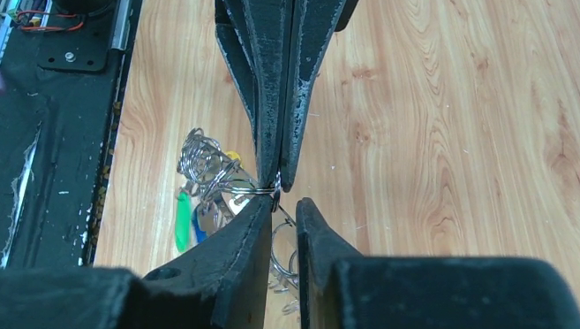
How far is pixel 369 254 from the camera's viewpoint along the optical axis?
1.351 ft

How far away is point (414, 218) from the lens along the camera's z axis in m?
0.423

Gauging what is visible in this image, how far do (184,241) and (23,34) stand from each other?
0.998 feet

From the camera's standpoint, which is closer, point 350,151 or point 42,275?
point 42,275

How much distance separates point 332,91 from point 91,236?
30.9cm

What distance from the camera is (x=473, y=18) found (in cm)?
55.4

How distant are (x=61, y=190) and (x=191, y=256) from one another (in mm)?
353

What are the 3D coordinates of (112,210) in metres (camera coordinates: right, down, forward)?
(-0.176, 0.046, 0.378)

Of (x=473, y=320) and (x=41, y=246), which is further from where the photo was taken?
(x=41, y=246)

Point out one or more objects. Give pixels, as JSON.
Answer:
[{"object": "keyring", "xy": [206, 160]}]

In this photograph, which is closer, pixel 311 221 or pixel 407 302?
pixel 407 302

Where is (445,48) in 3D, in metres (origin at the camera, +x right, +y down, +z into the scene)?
(0.219, -0.163, 0.523)

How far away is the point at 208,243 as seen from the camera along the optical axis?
0.321 ft

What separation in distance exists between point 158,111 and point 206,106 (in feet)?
0.172

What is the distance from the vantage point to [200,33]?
47.1 cm

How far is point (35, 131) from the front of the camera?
1.287ft

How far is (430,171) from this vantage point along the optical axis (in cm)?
44.9

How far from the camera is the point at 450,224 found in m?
0.428
